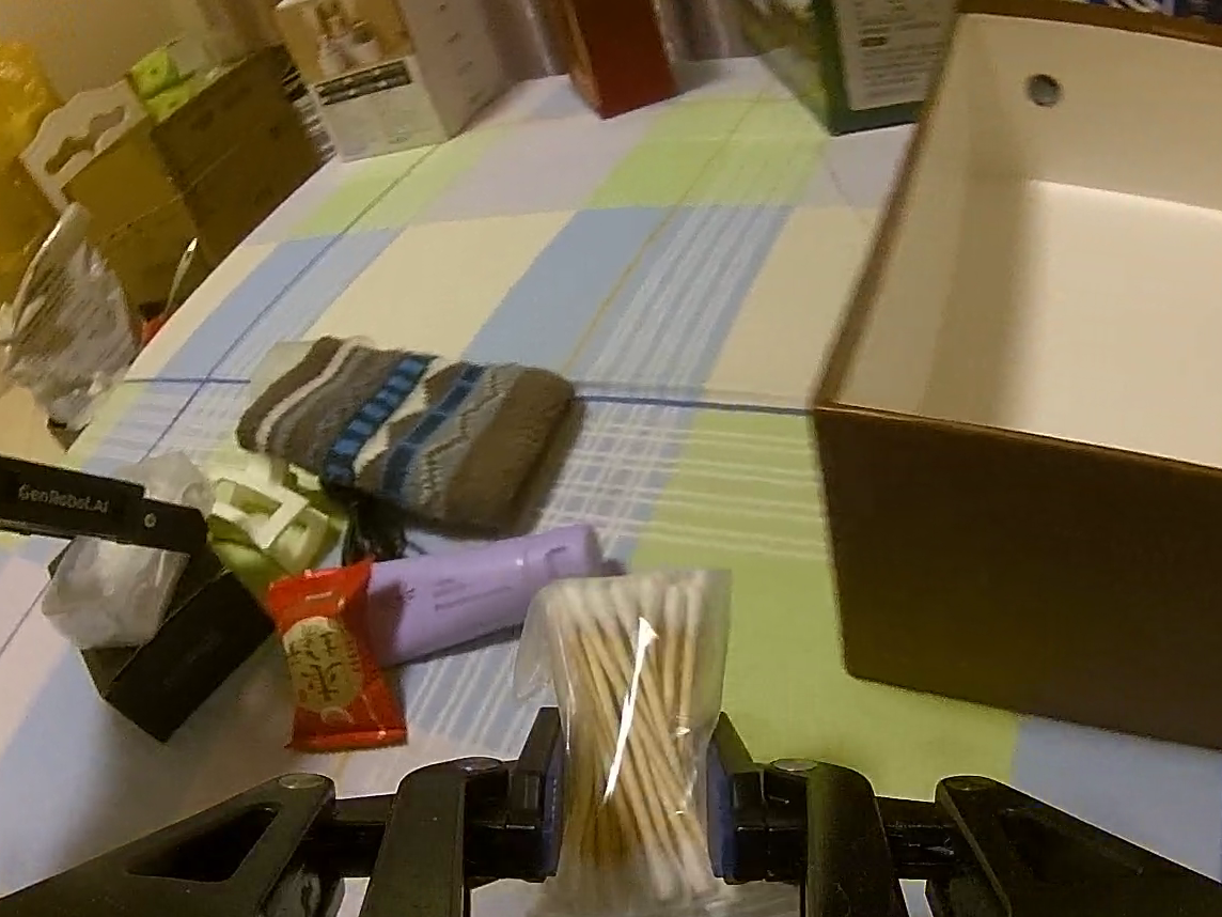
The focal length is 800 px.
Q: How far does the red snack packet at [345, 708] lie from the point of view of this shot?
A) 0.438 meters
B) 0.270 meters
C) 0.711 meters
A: B) 0.270 meters
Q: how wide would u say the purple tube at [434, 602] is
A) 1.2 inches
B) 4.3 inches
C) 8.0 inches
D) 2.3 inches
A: A) 1.2 inches
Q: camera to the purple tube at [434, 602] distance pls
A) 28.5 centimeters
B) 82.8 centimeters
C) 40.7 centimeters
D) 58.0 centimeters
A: A) 28.5 centimeters
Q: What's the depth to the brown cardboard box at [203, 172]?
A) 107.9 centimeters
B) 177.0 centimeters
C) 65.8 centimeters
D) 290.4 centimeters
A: A) 107.9 centimeters
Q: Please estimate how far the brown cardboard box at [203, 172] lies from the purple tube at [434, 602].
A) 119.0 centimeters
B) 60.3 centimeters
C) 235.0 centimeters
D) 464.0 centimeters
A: A) 119.0 centimeters
